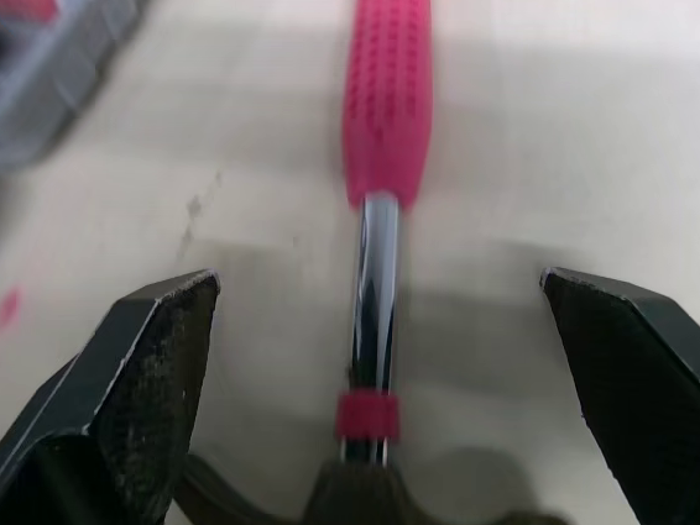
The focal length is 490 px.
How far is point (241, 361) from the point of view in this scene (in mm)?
103

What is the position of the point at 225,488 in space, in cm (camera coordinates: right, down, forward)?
(-2.4, 4.3, 9.1)

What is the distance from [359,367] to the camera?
0.319ft

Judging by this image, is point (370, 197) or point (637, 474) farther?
point (370, 197)

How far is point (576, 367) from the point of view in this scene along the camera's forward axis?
0.302 ft

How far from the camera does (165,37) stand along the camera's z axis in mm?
145

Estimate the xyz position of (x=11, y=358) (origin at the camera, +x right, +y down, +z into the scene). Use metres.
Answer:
(-0.078, 0.022, 0.108)

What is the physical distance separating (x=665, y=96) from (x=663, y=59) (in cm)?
1.3

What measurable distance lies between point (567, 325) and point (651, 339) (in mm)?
28

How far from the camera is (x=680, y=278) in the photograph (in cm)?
10.4

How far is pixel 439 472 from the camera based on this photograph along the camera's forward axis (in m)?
0.092

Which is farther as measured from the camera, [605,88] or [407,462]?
[605,88]

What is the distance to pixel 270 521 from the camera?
88 millimetres

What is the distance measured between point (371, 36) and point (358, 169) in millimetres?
37

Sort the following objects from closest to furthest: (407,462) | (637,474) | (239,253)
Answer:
(637,474) → (407,462) → (239,253)

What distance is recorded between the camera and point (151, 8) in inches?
5.94

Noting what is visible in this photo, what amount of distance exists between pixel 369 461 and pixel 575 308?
4.7 cm

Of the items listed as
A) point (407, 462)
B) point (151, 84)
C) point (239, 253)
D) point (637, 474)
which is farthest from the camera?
point (151, 84)

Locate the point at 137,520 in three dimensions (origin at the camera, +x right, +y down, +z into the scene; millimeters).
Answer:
(-28, 34, 62)

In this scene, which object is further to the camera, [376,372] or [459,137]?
[459,137]

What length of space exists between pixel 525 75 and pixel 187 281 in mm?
103

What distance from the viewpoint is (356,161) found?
10.9 centimetres

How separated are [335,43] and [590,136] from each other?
0.244ft
